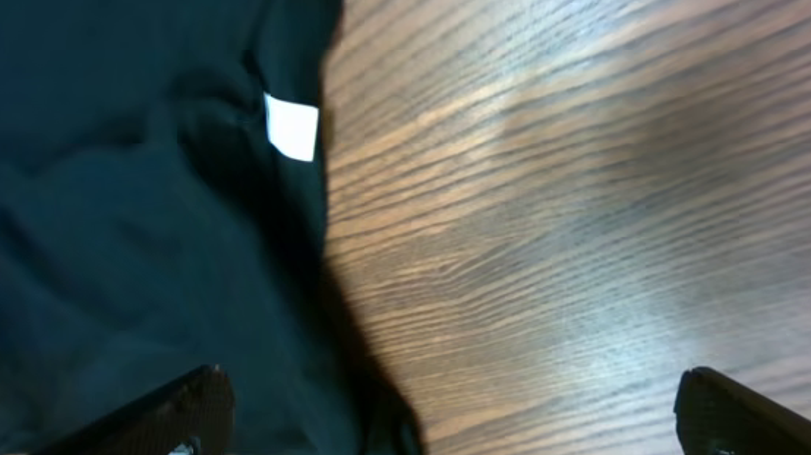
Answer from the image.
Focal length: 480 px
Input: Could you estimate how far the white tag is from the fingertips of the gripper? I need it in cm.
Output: approx. 18.4 centimeters
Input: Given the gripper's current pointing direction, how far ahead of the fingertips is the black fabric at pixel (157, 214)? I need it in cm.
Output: approx. 19.5 centimeters
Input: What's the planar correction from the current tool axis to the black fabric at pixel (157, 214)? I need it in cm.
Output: 18.6 centimeters left, 4.9 centimeters down
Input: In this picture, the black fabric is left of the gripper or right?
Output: left
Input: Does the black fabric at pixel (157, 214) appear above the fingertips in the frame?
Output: yes
